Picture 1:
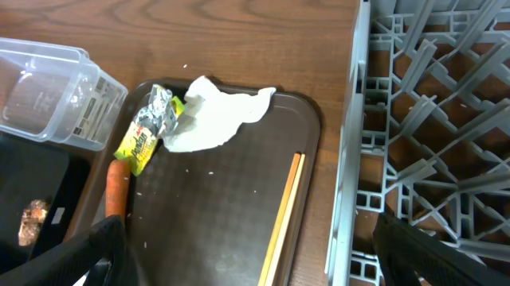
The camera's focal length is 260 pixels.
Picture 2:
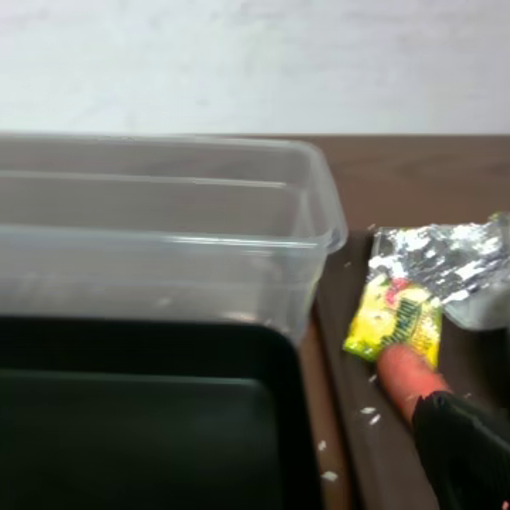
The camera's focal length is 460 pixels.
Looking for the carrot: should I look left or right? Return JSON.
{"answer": "right"}
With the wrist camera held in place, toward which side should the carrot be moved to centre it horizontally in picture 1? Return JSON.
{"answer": "right"}
